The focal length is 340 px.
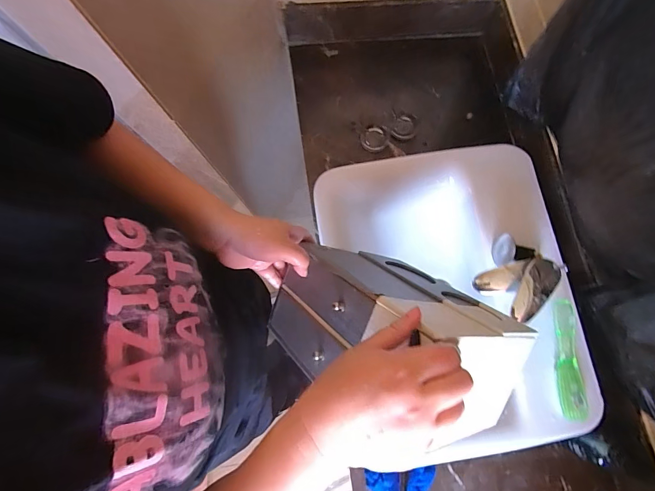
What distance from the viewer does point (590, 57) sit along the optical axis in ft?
1.628

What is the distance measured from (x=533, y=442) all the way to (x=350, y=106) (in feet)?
2.536

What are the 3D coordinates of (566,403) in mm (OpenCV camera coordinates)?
(396, 260, 550)

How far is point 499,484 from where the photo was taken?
0.638 meters

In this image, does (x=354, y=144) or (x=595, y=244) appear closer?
(x=595, y=244)

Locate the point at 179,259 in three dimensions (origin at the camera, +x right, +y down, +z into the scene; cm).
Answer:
(-11.6, 1.0, 28.0)

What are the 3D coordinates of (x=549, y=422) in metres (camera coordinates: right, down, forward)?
(0.373, 0.296, 0.558)

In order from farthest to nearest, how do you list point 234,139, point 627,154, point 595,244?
point 234,139 → point 595,244 → point 627,154

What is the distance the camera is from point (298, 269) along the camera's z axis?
0.420m

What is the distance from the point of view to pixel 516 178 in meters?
0.658

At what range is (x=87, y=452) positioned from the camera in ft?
0.621

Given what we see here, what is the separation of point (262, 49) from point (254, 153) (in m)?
0.325

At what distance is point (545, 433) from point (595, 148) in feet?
1.558

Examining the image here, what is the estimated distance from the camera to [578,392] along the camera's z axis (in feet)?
1.781

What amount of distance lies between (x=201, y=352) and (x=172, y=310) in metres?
0.041

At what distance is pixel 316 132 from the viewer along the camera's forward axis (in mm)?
800

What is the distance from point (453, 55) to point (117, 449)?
0.955m

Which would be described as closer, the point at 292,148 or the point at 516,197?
the point at 516,197

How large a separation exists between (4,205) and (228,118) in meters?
0.733

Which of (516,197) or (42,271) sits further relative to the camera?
(516,197)

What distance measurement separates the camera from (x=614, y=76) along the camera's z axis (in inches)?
18.23

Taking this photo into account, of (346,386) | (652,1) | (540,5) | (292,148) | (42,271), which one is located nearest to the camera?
(42,271)

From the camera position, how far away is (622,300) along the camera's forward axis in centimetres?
50.1
